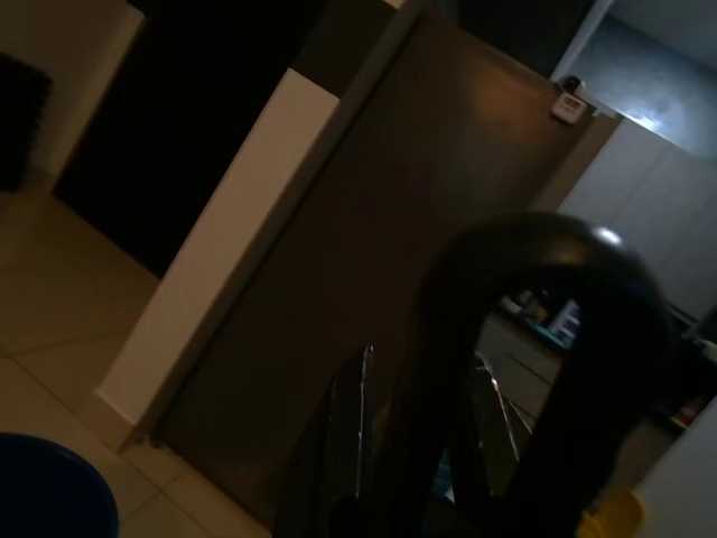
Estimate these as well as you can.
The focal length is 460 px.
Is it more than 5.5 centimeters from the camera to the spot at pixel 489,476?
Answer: yes
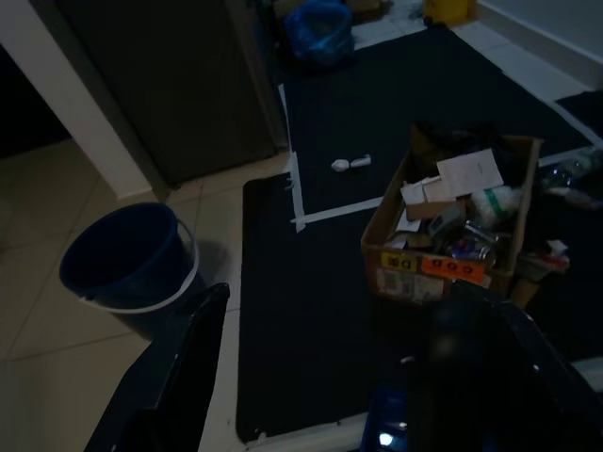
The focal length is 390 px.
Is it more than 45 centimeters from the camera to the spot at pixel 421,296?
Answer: yes
